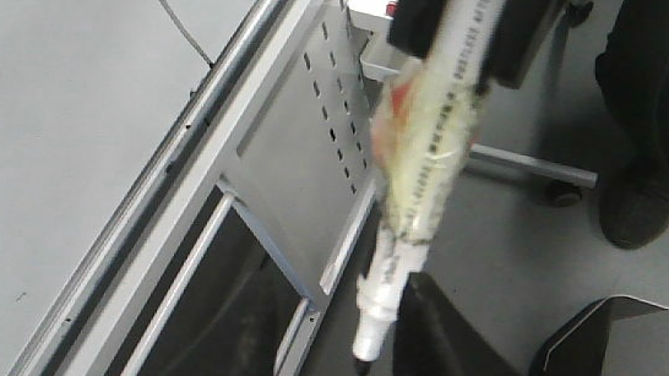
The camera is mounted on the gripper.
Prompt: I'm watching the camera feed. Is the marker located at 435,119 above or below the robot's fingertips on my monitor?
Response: Above.

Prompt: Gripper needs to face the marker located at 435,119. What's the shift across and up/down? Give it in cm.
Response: Right by 1.4 cm; up by 4.5 cm.

